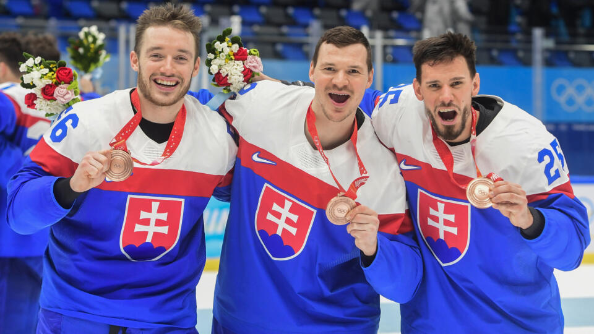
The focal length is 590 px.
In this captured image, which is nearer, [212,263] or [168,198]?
[168,198]

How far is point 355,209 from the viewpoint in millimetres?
2518

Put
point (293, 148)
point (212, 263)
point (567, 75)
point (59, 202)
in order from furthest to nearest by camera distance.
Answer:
point (567, 75) > point (212, 263) > point (293, 148) > point (59, 202)

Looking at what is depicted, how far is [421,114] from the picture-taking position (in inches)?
117

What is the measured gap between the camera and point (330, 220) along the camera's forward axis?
249 centimetres

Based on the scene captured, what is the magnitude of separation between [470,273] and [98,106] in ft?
6.36

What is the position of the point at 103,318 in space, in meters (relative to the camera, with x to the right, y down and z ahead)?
(-0.86, 0.67, 2.61)

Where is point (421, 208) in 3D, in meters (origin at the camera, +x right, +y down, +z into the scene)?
(0.62, 0.21, 2.94)

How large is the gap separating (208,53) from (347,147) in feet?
3.23

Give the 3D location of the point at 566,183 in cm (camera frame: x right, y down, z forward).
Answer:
(125, 8, 273)

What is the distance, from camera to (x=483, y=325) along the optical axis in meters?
2.86

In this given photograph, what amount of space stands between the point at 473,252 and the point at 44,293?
2031 millimetres

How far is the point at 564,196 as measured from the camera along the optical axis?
269 cm

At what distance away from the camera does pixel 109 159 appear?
94.0 inches

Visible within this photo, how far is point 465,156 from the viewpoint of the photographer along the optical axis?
2.82 m

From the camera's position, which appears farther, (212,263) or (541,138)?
(212,263)

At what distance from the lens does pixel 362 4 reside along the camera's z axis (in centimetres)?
1228

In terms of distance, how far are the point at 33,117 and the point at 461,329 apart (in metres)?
2.97

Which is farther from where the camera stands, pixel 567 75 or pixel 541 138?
pixel 567 75

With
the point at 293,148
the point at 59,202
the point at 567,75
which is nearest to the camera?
the point at 59,202

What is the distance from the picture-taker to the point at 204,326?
4.55 metres

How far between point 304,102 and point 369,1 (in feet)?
32.3

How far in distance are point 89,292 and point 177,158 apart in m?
0.72
